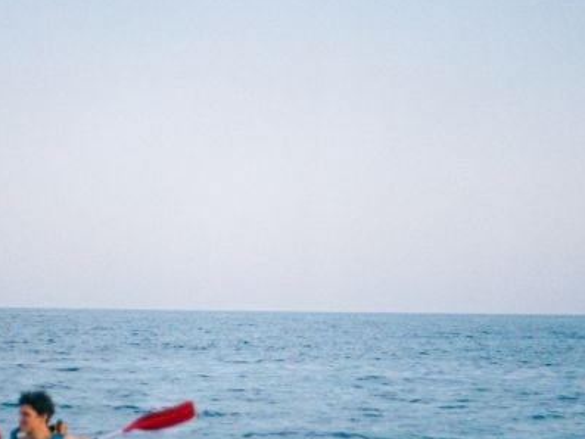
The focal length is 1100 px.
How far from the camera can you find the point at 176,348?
2583 inches

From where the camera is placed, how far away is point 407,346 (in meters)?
76.7

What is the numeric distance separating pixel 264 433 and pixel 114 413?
16.3 feet

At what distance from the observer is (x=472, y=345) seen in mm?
80711

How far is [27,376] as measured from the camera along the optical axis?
124 feet

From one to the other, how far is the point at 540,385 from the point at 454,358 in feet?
68.1

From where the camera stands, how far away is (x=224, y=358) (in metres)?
55.1

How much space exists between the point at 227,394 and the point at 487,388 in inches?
357

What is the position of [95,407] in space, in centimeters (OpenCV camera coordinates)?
(-489, 465, 2713)

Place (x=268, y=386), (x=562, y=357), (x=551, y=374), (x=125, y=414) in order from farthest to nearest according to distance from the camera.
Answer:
(x=562, y=357) → (x=551, y=374) → (x=268, y=386) → (x=125, y=414)

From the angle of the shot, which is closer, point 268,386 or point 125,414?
point 125,414

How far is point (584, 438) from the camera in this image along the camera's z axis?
878 inches

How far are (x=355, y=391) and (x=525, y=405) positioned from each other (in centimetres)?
638

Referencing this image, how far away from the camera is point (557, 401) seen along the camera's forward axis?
103 feet

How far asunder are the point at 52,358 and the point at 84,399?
2078 centimetres

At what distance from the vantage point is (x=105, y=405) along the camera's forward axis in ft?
90.4

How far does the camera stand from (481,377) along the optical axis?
42292mm

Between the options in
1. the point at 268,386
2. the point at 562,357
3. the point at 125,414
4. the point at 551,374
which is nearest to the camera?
the point at 125,414

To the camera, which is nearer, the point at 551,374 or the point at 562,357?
the point at 551,374

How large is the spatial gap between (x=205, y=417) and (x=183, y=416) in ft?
41.3

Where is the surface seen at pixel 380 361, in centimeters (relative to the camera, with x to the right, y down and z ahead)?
(436, 707, 5519)

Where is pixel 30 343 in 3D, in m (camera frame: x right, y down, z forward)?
(-15.85, 7.54, 65.96)

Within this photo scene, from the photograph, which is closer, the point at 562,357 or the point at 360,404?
the point at 360,404
